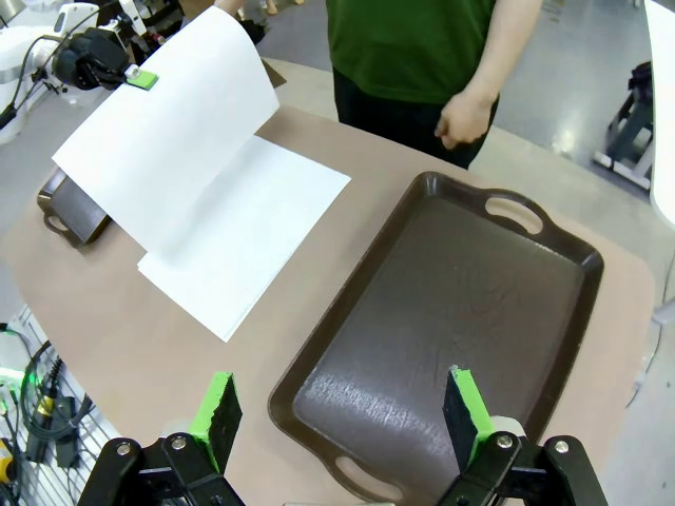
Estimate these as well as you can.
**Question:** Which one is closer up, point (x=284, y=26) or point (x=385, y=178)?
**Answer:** Comparing point (x=284, y=26) with point (x=385, y=178), the nearer to the camera is point (x=385, y=178).

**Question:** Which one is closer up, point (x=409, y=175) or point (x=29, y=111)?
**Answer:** Comparing point (x=409, y=175) with point (x=29, y=111), the nearer to the camera is point (x=409, y=175).

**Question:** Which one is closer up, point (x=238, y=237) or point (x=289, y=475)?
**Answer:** Comparing point (x=238, y=237) with point (x=289, y=475), the nearer to the camera is point (x=289, y=475).

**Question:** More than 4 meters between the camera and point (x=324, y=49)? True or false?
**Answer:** False

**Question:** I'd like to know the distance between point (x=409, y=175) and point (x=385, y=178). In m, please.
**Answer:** In the real scene, point (x=409, y=175) and point (x=385, y=178) are separated by 0.04 meters, point to point.

